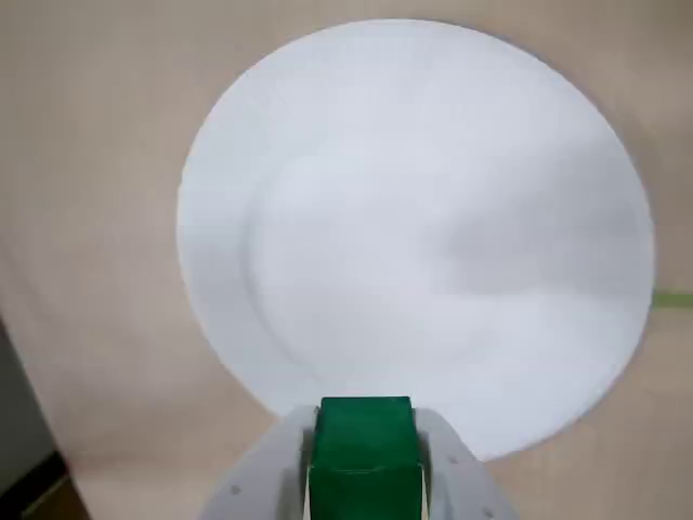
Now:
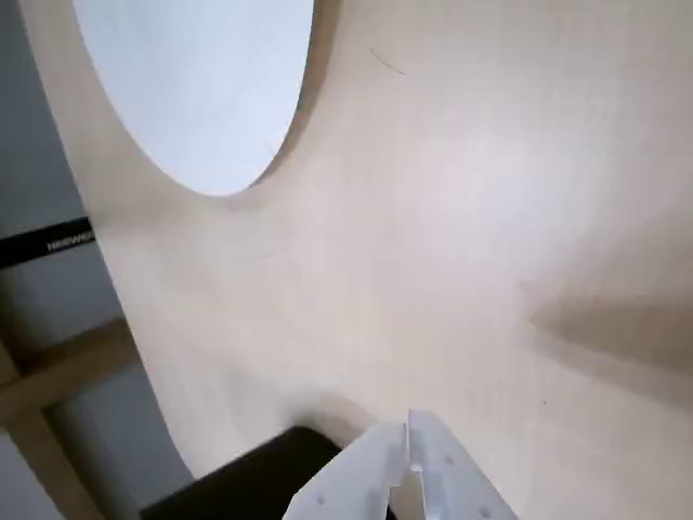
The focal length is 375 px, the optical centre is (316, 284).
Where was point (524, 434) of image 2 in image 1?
out of view
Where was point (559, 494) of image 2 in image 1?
out of view
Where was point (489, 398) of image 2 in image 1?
out of view
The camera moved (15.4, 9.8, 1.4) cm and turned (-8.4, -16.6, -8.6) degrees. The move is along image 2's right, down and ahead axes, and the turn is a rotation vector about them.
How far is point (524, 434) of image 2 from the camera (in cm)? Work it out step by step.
Same point in image 1: out of view, so can't triangulate
Depth ≈ 13.1 cm
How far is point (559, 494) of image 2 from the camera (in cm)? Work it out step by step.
Same point in image 1: out of view, so can't triangulate
Depth ≈ 13.2 cm
